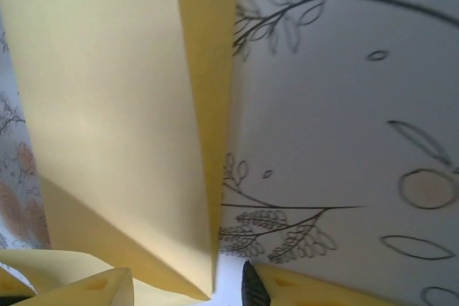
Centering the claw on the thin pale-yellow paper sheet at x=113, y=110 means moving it 2.4 cm to the left and 3.9 cm up.
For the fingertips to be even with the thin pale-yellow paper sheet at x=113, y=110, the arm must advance 3.2 cm.
